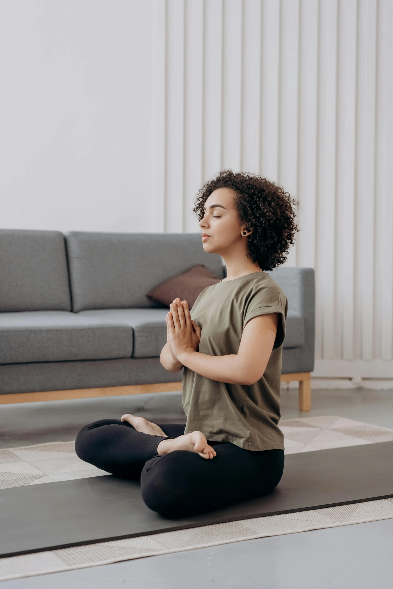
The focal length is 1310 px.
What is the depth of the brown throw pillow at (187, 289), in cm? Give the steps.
Edges: (165, 305), (205, 266)
Real size ≈ 20.6 cm
Apparent size = √((205 − 165)² + (305 − 266)²) = 56 px
Distance from the camera = focal length × real size ÷ apparent size = 1310 × 20.6 ÷ 56 = 481.9 cm
